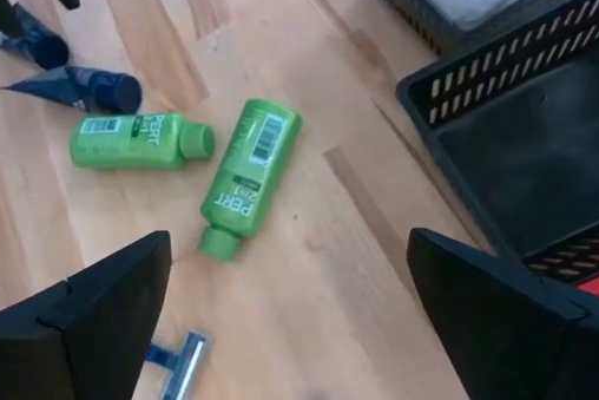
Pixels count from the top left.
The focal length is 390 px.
Query: which direction should the robot hand go, and how much, to face the black bin near 525,105 straight on
Don't use digits.
Result: Right: fourteen centimetres, up: two centimetres.
Query: With 5 centimetres more along my pointing direction, would I still be short of the black bin near 525,105? (yes/no)
Result: Yes.
Query: Which gripper-frame move puts the fingers right at the green bottle near 265,135? Don't use digits.
Result: Left: one centimetre, up: zero centimetres, forward: twelve centimetres.
